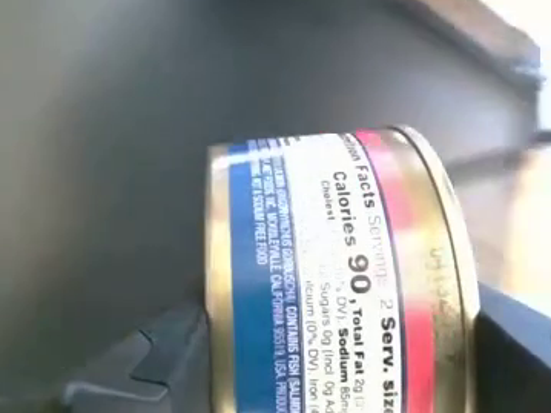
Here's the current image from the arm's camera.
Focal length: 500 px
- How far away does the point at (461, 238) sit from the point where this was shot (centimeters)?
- 8.5cm
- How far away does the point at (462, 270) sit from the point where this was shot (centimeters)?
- 8.2cm
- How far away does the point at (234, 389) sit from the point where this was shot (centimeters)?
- 7.8cm
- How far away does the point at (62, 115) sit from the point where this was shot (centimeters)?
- 30.9cm
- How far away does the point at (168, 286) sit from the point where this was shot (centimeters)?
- 32.0cm
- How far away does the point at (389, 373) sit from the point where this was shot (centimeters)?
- 7.9cm
